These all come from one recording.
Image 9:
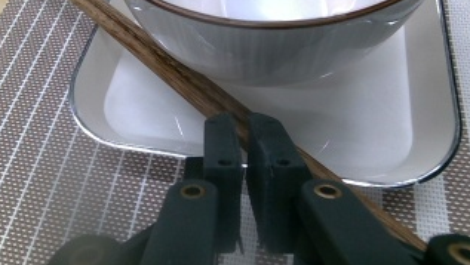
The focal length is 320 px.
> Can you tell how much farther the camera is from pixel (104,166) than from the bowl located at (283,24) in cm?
5.8cm
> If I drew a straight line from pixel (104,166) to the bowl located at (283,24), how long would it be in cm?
9.8cm
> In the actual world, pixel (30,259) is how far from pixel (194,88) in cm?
9.3cm
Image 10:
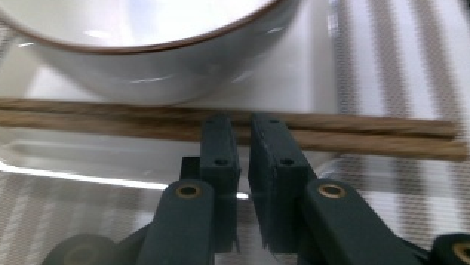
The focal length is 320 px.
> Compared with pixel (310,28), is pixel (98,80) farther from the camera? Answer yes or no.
No
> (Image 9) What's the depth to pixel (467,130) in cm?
13.9cm
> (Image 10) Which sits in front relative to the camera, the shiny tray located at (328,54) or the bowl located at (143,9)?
The bowl
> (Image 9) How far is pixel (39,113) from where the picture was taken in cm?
14.7cm
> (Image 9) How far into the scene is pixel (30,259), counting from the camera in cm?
12.1cm
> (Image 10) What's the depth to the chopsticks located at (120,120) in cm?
12.7cm
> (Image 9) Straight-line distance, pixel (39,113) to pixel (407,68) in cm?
17.1cm
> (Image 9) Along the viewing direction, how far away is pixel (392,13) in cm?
8.4cm
